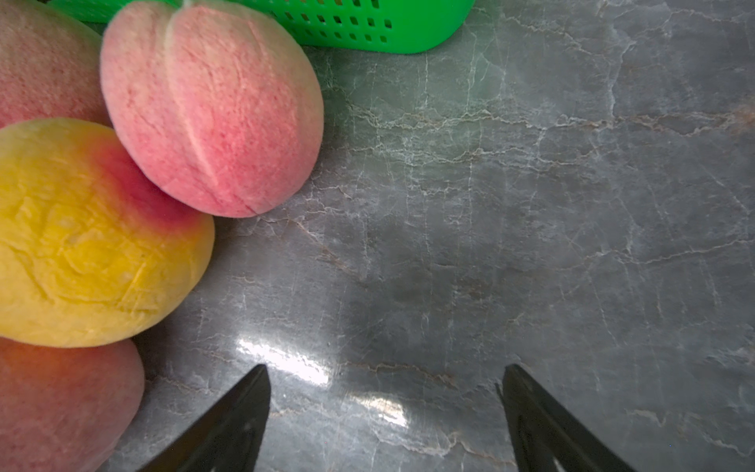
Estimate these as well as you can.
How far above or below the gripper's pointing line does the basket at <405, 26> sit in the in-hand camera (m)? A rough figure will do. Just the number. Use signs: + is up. +0.11
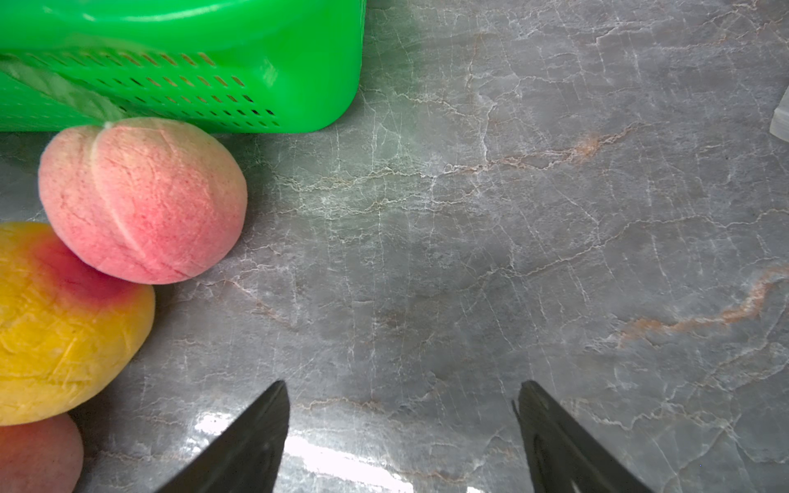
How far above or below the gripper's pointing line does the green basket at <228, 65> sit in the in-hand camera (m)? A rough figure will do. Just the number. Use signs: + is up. +0.10
